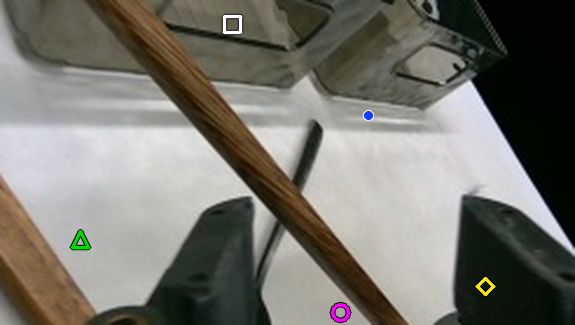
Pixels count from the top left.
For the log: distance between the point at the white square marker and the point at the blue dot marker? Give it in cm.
Approximately 11.3 centimetres.

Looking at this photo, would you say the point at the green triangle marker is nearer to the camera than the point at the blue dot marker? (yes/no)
yes

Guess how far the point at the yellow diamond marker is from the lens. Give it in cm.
Close to 8.7 centimetres.

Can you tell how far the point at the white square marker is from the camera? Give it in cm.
Its depth is about 28.7 centimetres.

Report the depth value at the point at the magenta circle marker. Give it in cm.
I'd estimate 22.5 centimetres.

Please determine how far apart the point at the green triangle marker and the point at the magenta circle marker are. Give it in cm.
About 11.7 centimetres.

